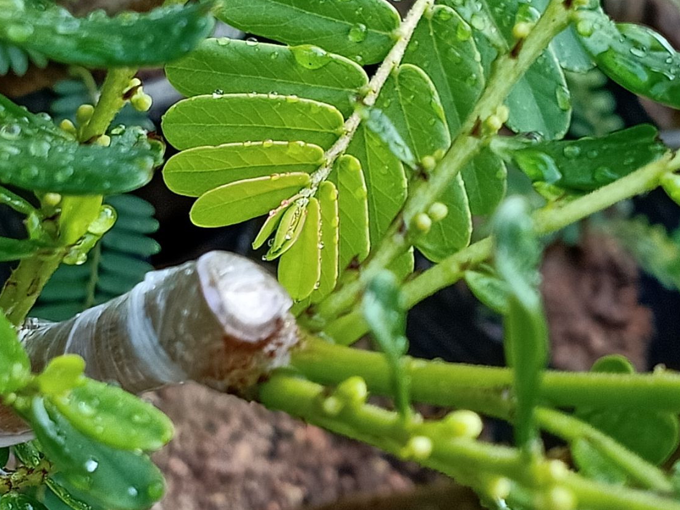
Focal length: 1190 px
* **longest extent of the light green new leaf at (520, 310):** 2.6 cm.
